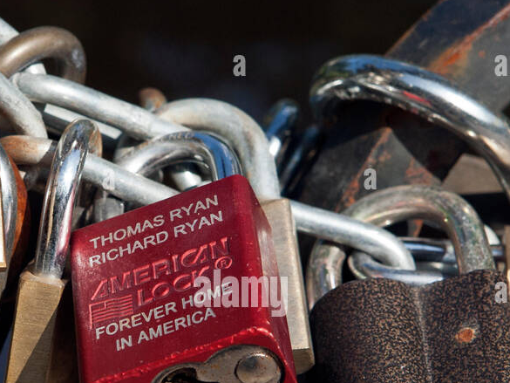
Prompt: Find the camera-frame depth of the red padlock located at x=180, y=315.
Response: 253 mm

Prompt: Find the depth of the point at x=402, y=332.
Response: 276 mm

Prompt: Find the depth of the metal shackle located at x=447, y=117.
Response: 302 mm

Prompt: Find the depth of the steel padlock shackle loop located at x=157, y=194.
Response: 279 mm

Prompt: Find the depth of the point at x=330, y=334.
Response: 279 mm

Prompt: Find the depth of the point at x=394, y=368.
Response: 271 mm

